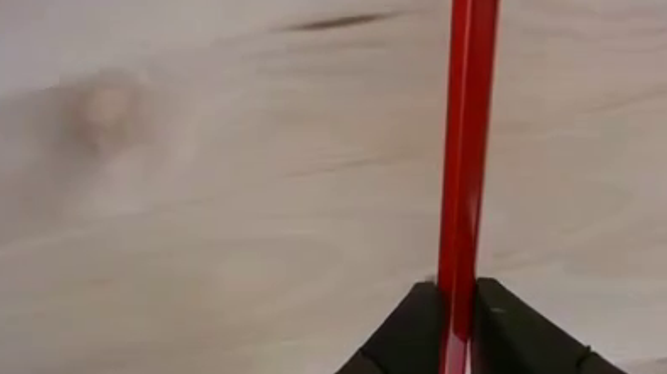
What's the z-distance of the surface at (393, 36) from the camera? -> ~0.169 m
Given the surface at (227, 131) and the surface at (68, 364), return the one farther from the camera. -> The surface at (68, 364)
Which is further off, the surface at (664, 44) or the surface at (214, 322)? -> The surface at (214, 322)
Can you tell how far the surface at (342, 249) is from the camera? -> ~0.190 m
